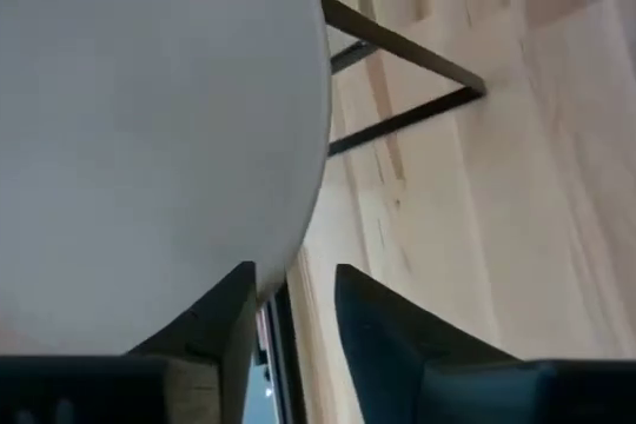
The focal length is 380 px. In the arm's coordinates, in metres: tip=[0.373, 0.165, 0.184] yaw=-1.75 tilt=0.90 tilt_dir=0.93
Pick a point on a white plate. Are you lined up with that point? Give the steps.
White plate: at (108, 123)
Going straight down, the gripper lands at: (515, 246)
Gap right in the image ≈ -0.056 m
Gap up in the image ≈ 0.051 m
Image right, in the arm's axes = (cos(yaw), sin(yaw)) = (cos(-1.75), sin(-1.75)) = (-0.178, -0.984)
Image up, in the arm's axes = (-sin(yaw), cos(yaw)) = (0.984, -0.178)
Move = gap right · image right + gap up · image up = -0.056 · (-0.178, -0.984) + 0.051 · (0.984, -0.178) = (0.060, 0.046) m
New position = tip + move = (0.373, 0.165) + (0.060, 0.046) = (0.433, 0.211) m
Length of the move = √(0.060² + 0.046²) = 0.076 m
Lined up (within 0.02 m)? 0.076 ≥ 0.02, so no
